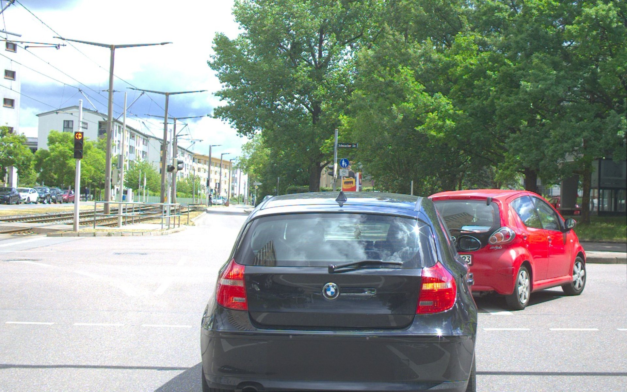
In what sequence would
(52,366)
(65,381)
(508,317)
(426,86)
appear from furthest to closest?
1. (426,86)
2. (508,317)
3. (52,366)
4. (65,381)

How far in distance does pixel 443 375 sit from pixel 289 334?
89cm

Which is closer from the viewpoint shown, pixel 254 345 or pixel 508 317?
pixel 254 345

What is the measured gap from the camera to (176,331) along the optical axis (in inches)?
443

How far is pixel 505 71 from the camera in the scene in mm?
45299

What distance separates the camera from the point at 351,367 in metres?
6.27

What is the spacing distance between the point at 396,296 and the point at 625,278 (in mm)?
13481

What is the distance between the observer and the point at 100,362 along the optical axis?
918 centimetres

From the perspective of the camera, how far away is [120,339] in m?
10.6

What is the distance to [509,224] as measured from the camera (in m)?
13.1

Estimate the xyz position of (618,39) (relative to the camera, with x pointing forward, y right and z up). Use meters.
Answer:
(41.58, 11.42, 5.62)

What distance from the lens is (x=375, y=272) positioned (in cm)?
629

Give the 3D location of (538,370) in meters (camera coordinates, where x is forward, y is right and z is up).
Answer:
(9.13, 1.85, -1.45)

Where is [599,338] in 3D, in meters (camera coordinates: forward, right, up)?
(11.01, 2.84, -1.43)

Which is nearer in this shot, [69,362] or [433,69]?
[69,362]

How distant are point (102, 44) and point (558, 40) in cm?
3221

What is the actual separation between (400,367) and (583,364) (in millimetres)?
3687

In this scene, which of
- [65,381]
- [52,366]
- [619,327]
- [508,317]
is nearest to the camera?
[65,381]

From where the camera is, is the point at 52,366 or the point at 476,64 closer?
the point at 52,366

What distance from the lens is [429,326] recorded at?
252 inches

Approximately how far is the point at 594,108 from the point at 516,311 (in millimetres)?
25363

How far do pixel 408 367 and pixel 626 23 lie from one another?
105 ft

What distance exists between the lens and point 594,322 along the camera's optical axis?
12.3 metres
